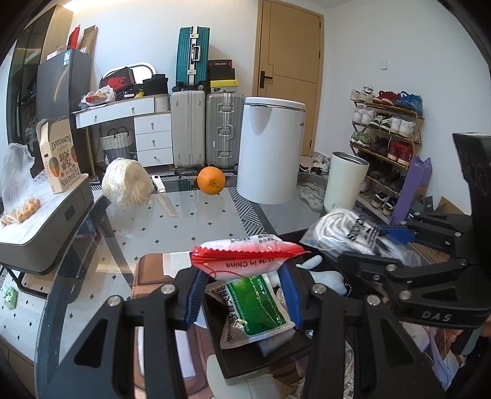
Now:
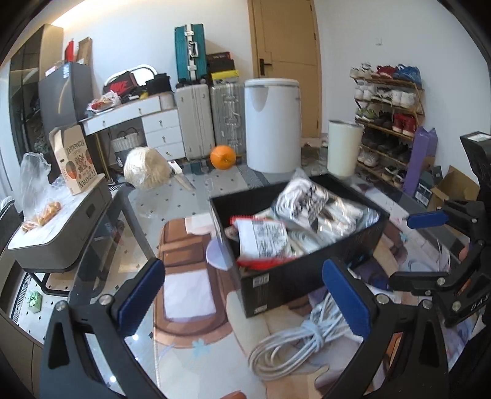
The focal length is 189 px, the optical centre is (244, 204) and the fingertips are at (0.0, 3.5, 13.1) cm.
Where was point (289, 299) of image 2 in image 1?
[275, 369]
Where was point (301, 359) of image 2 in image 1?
out of view
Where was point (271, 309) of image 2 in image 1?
[254, 378]
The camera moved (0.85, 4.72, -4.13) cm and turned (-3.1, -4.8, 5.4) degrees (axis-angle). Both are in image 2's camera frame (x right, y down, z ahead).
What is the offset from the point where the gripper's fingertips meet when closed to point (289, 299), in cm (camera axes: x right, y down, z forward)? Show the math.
Match in image 1: (275, 369)
Lens distortion: too large to triangulate
Depth by eye ≈ 16.9 cm
Right of the camera ≈ 4.5 cm
Down from the camera ≈ 9.6 cm
From the fingertips = (right, down, depth) - fingertips = (4.5, 9.6, 16.9) - (0.0, 3.5, 13.1) = (4.5, 6.1, 3.8) cm
Between the fingers? no
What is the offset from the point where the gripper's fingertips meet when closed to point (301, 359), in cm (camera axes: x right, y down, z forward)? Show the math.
Match in image 1: out of view, so can't triangulate
Depth by eye ≈ 11.2 cm
Right of the camera ≈ 4.8 cm
Down from the camera ≈ 13.0 cm
From the fingertips = (right, down, depth) - fingertips = (4.8, 13.0, 11.2) - (0.0, 3.5, 13.1) = (4.8, 9.5, -1.9) cm
Between the fingers? no
